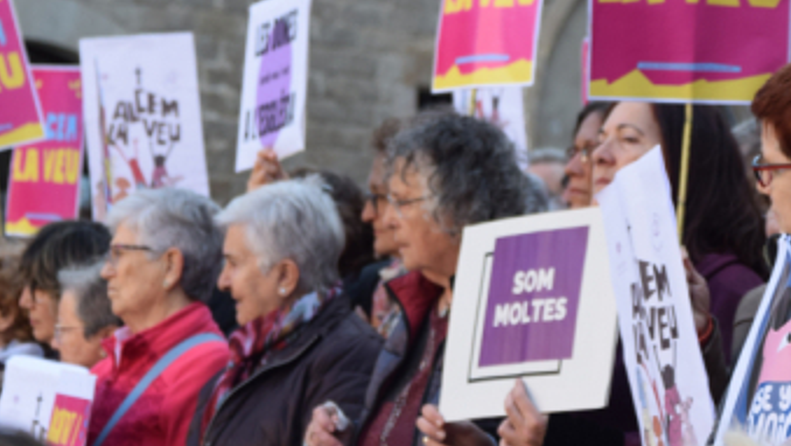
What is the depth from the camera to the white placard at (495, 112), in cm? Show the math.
Opposite edges: (521, 86), (521, 163)
Physical span parallel to the image plane ≈ 30.0 cm
Span in pixels = 163 − 86 = 77 px
Focal length ≈ 1940 px
Distance from the camera = focal length × physical span / span in pixels = 1940 × 30.0 / 77 = 755.8 cm
